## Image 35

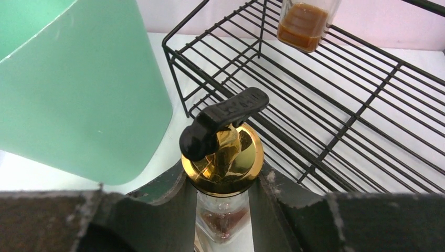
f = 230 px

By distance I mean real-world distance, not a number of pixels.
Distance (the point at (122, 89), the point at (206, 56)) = 9.7 in
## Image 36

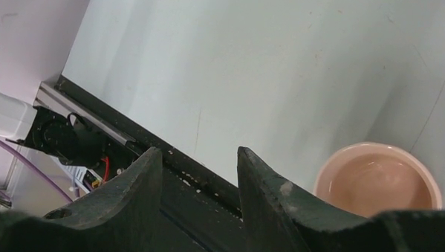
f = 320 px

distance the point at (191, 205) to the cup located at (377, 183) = 9.3 in
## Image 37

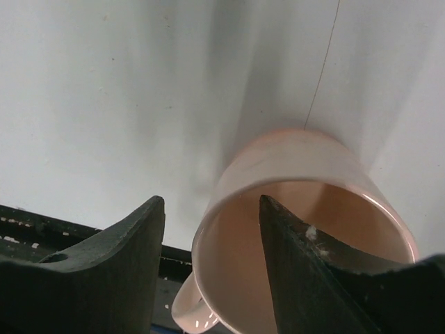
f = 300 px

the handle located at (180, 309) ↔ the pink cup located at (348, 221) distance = 4.2 in
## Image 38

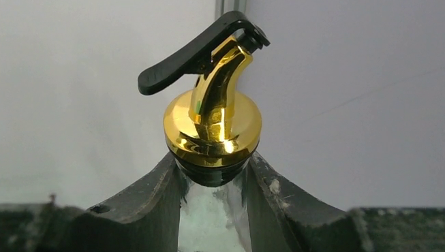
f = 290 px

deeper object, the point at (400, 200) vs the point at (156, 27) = the point at (156, 27)
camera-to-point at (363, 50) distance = 10.9 in
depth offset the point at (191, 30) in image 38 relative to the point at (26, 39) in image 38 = 4.3 in
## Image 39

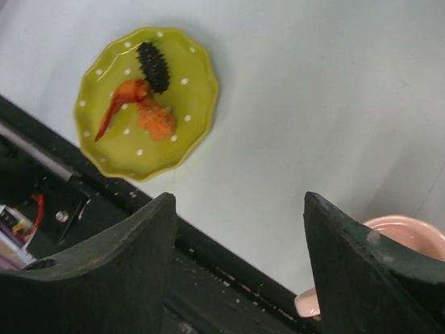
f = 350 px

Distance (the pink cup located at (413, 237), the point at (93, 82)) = 16.2 in
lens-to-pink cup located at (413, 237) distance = 10.5 in
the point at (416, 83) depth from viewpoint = 13.4 in
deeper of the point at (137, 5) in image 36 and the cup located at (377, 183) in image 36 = the point at (137, 5) in image 36
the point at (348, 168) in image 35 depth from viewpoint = 13.4 in
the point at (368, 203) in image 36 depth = 12.7 in
